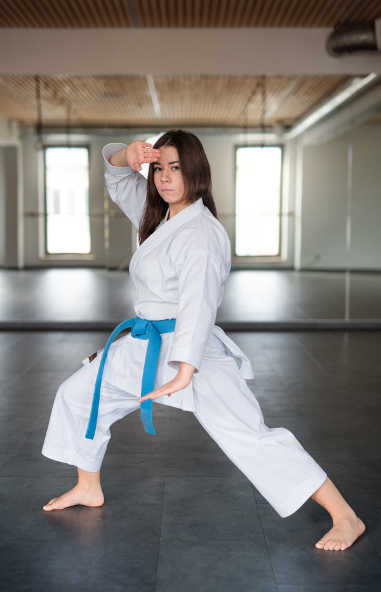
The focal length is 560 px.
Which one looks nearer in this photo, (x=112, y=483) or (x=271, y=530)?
(x=271, y=530)

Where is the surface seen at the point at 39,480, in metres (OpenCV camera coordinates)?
(-0.59, 0.72, 2.20)

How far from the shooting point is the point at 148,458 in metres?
2.43

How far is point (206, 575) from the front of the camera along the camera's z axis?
1.57m

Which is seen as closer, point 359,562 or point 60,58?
point 359,562

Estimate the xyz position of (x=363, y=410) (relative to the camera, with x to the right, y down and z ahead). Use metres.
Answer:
(0.95, 0.63, 3.08)

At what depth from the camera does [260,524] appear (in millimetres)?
1860

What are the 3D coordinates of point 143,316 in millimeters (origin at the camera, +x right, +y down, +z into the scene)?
(-149, 64, 1760)

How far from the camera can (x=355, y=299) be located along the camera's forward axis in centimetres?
569

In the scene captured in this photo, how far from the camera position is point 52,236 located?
17.4 ft

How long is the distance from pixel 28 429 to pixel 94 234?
296 cm

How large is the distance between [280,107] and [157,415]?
372 centimetres

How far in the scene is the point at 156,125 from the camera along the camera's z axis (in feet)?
18.0

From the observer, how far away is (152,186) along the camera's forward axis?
1.80 m

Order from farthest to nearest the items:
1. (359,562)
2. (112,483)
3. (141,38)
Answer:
1. (141,38)
2. (112,483)
3. (359,562)

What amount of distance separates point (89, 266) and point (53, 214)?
1.98 feet

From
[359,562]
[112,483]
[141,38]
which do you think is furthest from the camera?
[141,38]

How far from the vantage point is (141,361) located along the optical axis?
5.77ft

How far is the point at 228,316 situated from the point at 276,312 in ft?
1.73

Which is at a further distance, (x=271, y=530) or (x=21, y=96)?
(x=21, y=96)

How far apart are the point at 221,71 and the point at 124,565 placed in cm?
454

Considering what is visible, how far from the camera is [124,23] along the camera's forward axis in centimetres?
496

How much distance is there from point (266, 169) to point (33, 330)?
9.09 ft
